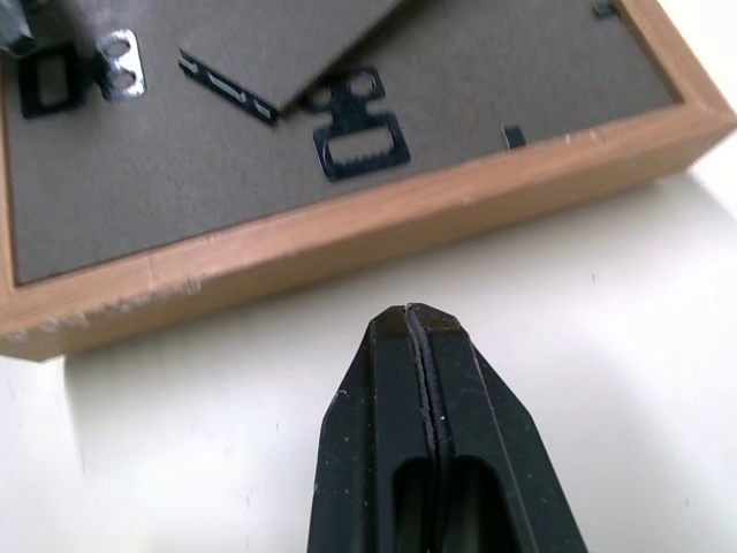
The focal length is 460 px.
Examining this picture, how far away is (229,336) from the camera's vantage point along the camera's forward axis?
4.76 inches

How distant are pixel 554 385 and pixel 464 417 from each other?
2.42 inches

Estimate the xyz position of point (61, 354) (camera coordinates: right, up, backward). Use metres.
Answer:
(-0.077, -0.020, -0.116)

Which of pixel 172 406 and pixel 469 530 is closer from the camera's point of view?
pixel 469 530

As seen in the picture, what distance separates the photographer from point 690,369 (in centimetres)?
11.4

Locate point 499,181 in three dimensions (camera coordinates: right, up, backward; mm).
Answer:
(34, 23, -112)

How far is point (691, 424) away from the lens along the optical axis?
0.358 ft

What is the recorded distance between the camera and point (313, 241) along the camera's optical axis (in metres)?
0.107

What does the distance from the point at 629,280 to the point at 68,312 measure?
0.465 feet

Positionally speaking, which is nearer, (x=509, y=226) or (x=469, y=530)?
(x=469, y=530)

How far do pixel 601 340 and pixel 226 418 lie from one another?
0.098 metres

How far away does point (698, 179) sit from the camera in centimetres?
13.6

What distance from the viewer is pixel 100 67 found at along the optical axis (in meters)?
0.129

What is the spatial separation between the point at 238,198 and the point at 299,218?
0.69 inches

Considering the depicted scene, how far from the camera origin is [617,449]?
0.352ft

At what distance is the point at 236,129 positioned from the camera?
12.3cm

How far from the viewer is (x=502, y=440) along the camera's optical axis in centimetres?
6.0

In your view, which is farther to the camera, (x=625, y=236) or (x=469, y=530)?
(x=625, y=236)

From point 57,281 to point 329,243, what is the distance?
0.065 m

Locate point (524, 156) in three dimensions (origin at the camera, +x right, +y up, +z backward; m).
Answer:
(0.041, 0.030, -0.115)

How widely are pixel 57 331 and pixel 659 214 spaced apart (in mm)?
164
